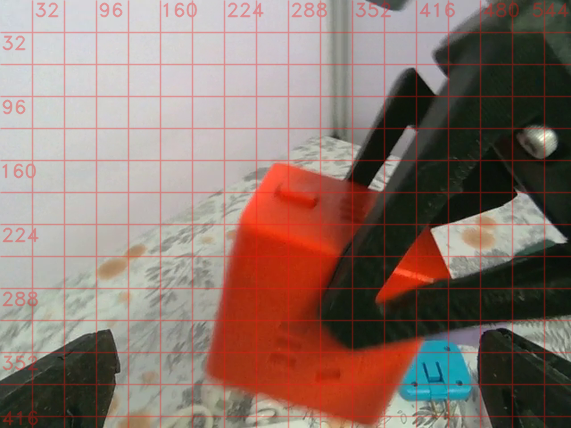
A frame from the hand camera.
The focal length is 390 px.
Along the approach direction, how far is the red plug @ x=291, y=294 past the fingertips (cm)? 1.3 cm
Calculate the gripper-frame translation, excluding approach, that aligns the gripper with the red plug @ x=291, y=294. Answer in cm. left 0.1 cm and up 0.8 cm
